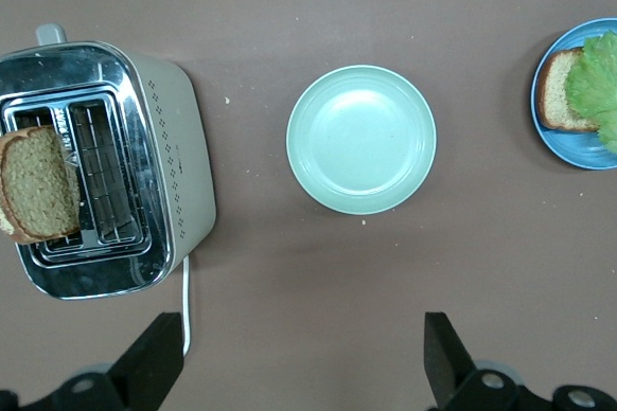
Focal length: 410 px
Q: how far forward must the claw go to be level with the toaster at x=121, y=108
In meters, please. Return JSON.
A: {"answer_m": 0.226}
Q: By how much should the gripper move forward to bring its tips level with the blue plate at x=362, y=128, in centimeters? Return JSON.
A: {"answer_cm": 40.4}
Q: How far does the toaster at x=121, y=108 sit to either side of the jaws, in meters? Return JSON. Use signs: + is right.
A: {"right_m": -0.186}
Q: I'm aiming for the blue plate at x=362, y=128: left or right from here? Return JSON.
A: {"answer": "right"}
